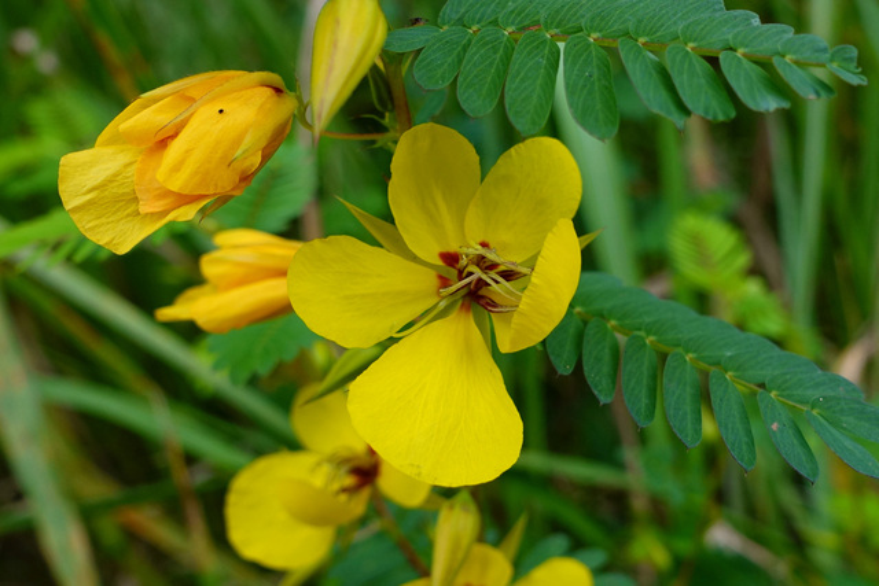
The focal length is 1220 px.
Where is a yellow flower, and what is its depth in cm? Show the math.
Position in the image: (462, 288)
Endpoints: (398, 467), (511, 148)
Apparent span = √((511 − 398)² + (467 − 148)²) = 338 px
Actual span ≈ 3.2 cm
Distance from the camera = focal length × actual span ÷ apparent span = 1220 × 3.2 ÷ 338 = 11.6 cm
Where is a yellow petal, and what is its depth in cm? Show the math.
Position in the image: (438, 406)
Endpoints: (387, 350), (500, 472)
Apparent span = √((500 − 387)² + (472 − 350)²) = 166 px
Actual span ≈ 1.5 cm
Distance from the camera = focal length × actual span ÷ apparent span = 1220 × 1.5 ÷ 166 = 11.0 cm
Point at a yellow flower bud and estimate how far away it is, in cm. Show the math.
Position in the image: (173, 154)
Endpoints: (72, 214), (286, 91)
Apparent span = √((286 − 72)² + (214 − 91)²) = 247 px
Actual span ≈ 2.3 cm
Distance from the camera = focal length × actual span ÷ apparent span = 1220 × 2.3 ÷ 247 = 11.4 cm
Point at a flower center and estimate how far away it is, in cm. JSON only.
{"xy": [485, 277], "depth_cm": 11.7}
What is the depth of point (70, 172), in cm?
11.2
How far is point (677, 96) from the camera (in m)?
0.12
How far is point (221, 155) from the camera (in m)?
0.11
